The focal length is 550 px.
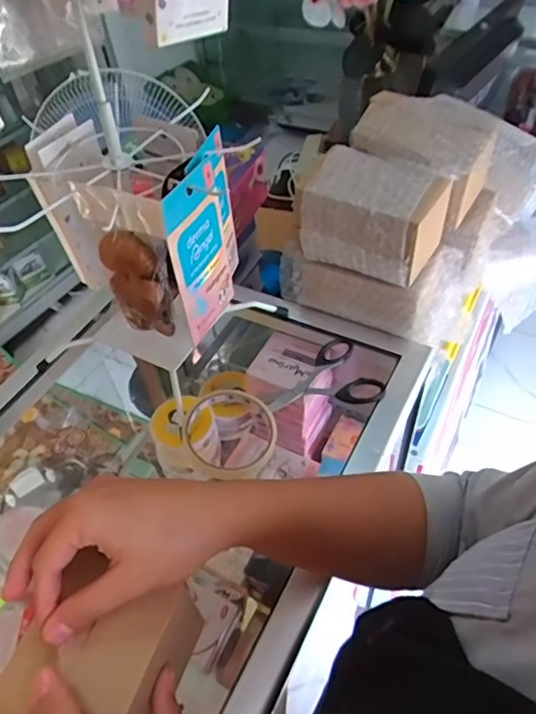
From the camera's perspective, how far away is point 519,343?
1717 mm

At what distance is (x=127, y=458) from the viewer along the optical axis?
75.9 centimetres

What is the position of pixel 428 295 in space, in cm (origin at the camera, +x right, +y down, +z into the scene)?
(15.9, -6.1, 54.4)

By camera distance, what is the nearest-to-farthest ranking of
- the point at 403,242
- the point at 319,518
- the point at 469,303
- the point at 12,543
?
1. the point at 319,518
2. the point at 403,242
3. the point at 12,543
4. the point at 469,303

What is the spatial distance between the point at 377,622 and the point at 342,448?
37.5 cm

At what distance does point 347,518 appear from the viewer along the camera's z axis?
0.38 m

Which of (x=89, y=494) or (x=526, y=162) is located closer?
(x=89, y=494)

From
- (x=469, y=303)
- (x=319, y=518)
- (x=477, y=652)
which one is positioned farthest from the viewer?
(x=469, y=303)

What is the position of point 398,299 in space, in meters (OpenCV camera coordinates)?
(0.132, -0.058, 0.554)

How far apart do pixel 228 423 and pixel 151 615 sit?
430 mm

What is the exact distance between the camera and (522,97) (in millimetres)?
1018

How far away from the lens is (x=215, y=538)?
33.8 cm

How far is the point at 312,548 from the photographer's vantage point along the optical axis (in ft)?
1.25

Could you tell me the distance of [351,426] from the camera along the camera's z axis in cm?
72.3

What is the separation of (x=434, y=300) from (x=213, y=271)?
222mm

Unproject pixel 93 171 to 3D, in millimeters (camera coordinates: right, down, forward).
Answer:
(-146, -155, 458)

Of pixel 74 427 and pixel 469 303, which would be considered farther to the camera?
pixel 74 427

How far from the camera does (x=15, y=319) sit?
6.188 feet

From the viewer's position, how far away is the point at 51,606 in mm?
334

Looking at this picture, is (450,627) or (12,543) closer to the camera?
(450,627)

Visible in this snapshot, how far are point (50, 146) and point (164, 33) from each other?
0.549ft

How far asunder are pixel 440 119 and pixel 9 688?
1.901 ft

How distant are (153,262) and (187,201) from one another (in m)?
0.05
